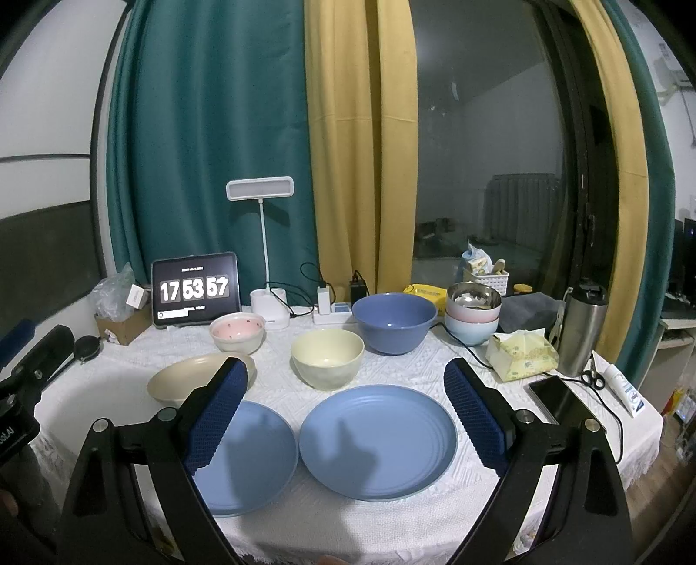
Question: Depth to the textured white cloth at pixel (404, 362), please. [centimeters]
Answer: I'd say 47.0 cm.

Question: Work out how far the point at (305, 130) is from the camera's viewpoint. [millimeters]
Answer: I'd estimate 592 mm.

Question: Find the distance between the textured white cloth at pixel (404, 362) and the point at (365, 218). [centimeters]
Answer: ~35.4 cm

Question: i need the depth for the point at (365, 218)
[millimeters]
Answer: The camera is 640 mm from the point at (365, 218).

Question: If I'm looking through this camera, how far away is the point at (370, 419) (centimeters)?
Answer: Somewhere near 33.2 cm.

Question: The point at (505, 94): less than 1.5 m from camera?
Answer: Yes

